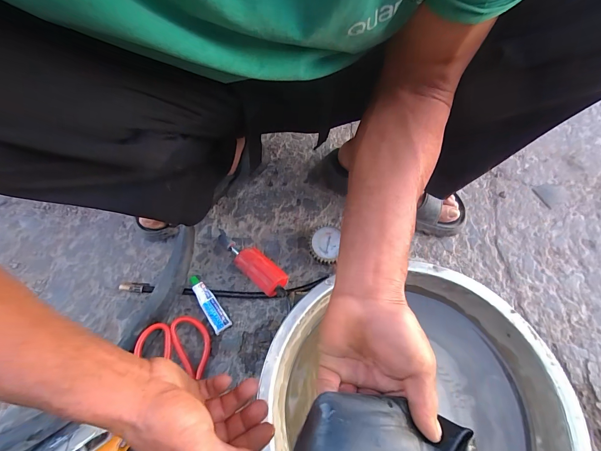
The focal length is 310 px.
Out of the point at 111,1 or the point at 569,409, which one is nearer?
the point at 111,1

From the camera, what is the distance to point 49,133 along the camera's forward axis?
8.48 inches

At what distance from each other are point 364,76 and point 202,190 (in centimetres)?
29.9

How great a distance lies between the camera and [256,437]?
28.9 centimetres

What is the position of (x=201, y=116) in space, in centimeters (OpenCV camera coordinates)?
(-10.8, -11.9, 33.4)

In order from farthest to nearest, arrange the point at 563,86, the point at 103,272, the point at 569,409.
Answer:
the point at 103,272, the point at 569,409, the point at 563,86

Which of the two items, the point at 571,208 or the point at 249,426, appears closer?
the point at 249,426

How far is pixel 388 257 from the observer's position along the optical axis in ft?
0.900

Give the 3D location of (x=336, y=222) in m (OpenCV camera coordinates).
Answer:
(0.069, -0.006, 0.591)

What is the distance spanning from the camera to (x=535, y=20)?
27.1cm

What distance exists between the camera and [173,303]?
0.475m

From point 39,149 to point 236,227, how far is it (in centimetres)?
37.2

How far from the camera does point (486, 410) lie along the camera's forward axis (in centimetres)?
42.5

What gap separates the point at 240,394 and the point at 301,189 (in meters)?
0.398

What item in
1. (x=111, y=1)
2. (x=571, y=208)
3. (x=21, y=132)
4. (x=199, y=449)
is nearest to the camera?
(x=111, y=1)

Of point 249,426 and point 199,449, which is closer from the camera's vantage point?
point 199,449

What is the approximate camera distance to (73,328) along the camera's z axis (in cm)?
23.9

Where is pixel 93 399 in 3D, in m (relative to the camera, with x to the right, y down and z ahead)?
(-0.145, 0.122, 0.214)

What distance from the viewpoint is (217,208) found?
0.590 m

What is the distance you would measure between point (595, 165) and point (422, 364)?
743 mm

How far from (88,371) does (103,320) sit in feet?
1.050

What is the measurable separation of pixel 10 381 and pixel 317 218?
0.464m

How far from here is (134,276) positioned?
20.67 inches
